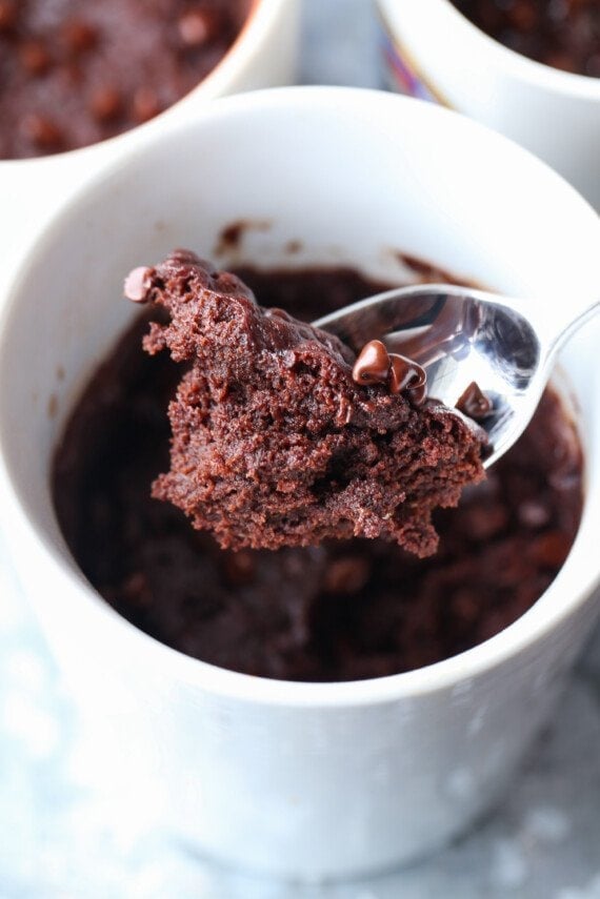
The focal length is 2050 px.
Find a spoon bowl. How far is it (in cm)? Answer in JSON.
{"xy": [463, 349], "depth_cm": 26.6}
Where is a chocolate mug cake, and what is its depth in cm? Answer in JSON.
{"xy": [322, 579], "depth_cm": 28.9}
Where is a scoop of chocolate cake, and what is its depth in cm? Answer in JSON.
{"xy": [293, 425], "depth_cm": 23.9}
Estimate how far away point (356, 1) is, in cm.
36.6
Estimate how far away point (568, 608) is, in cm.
23.5
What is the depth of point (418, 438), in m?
0.24
